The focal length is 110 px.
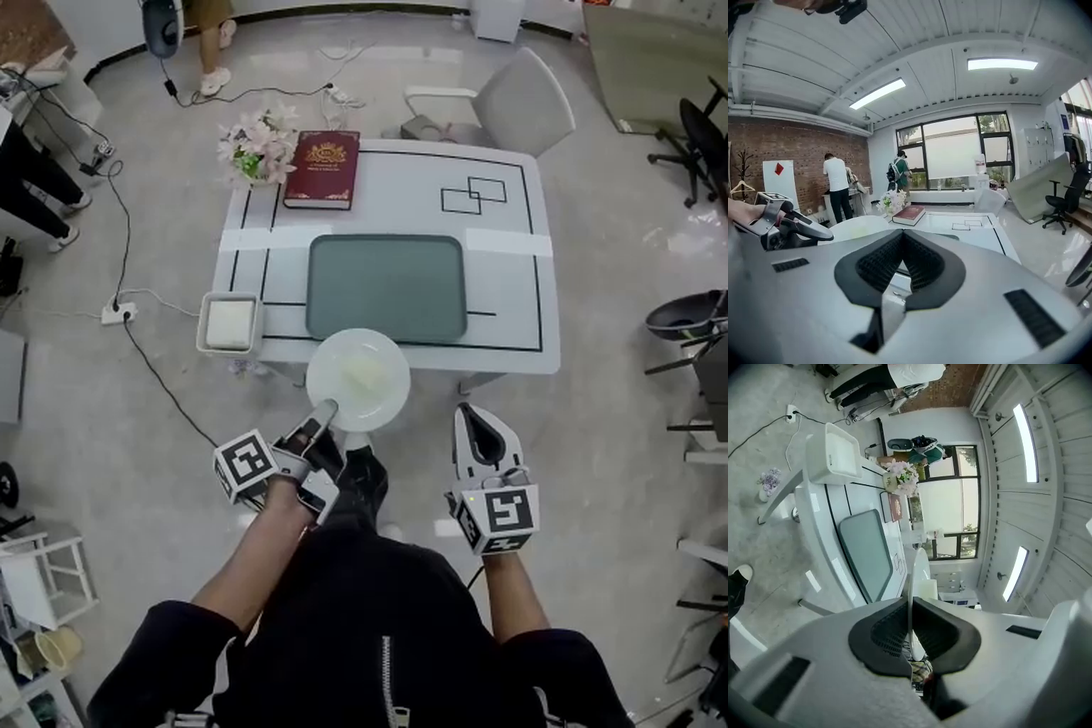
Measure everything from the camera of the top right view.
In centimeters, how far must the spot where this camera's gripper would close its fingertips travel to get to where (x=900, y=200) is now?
67.1

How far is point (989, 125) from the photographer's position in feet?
8.24

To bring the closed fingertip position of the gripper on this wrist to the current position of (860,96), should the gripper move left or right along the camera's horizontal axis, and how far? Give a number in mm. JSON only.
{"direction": "left", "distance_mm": 1119}

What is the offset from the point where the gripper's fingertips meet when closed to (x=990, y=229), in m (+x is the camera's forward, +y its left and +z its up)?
(0.360, -0.437, -0.199)

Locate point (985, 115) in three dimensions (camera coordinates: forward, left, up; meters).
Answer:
(2.492, -2.254, 1.941)

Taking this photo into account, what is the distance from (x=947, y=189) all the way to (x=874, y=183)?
8.722ft

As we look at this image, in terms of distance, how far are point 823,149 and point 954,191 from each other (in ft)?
12.56

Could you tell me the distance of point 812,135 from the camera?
1987mm

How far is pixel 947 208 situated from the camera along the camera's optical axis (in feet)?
9.48

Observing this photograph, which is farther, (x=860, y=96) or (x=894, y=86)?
(x=860, y=96)

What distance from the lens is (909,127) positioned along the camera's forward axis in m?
3.48

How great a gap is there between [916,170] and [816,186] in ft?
9.68

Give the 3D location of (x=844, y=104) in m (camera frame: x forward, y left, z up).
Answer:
(2.051, 1.636, 1.954)

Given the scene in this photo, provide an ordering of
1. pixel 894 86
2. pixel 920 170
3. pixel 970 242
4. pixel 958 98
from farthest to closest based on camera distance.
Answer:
1. pixel 920 170
2. pixel 958 98
3. pixel 894 86
4. pixel 970 242

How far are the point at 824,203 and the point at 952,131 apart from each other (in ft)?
13.69

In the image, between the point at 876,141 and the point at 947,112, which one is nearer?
the point at 947,112

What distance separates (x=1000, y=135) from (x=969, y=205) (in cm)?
222.2

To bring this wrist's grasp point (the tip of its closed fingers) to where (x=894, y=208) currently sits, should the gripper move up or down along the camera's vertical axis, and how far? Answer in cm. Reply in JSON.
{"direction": "down", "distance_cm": 12.9}

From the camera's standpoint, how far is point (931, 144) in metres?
3.27

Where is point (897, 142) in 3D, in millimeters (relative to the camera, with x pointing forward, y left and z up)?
(3695, 443, 1421)

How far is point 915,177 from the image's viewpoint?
11.860ft

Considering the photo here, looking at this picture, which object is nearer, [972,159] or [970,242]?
[970,242]

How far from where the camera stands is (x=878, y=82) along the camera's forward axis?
1623mm

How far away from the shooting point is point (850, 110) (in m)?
2.41

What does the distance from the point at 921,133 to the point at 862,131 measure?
1.96 meters

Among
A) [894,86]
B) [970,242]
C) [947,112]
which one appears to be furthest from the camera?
[947,112]

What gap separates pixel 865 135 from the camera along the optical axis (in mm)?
3561
